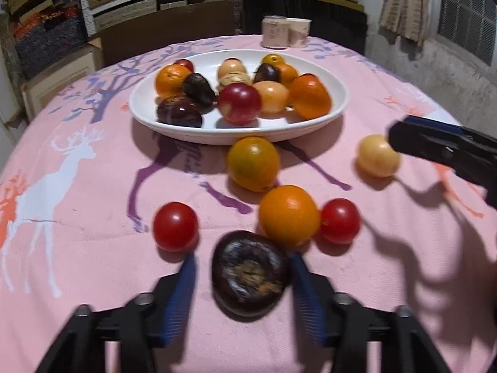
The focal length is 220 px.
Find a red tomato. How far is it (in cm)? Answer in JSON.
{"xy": [175, 222], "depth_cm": 11.6}
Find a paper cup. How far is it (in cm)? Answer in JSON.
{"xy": [299, 27], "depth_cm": 39.6}
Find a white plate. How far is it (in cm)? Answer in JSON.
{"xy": [215, 131], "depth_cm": 14.5}
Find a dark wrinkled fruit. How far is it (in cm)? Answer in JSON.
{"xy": [250, 268], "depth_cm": 10.3}
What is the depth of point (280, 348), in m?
0.094
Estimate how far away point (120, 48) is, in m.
0.862
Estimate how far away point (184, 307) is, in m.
0.089
